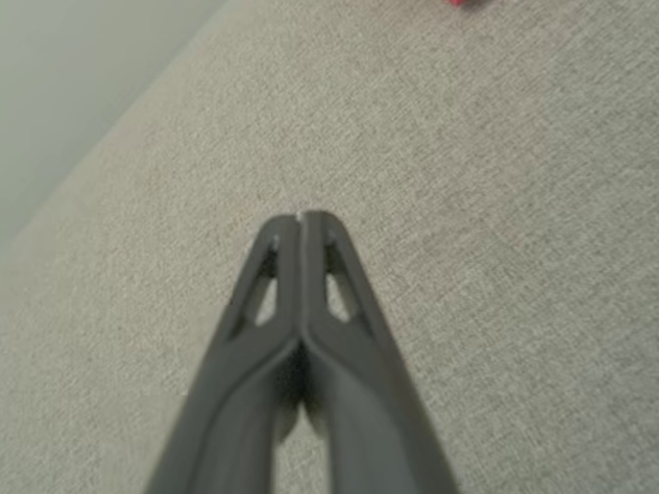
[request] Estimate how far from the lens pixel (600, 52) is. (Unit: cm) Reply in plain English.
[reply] Looks like 20.5 centimetres.
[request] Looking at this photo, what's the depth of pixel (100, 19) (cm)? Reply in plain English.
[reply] Pixel (100, 19) sits about 73.6 centimetres away.
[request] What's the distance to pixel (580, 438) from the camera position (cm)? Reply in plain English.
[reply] It's about 17.3 centimetres away.
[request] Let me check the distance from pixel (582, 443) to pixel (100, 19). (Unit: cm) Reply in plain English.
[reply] Around 70.7 centimetres.
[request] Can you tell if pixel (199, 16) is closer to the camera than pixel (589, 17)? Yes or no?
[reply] no
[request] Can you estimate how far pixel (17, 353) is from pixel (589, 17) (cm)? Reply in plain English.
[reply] roughly 35.4 centimetres
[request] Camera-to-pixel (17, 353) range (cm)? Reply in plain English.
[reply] The depth is 40.8 centimetres.
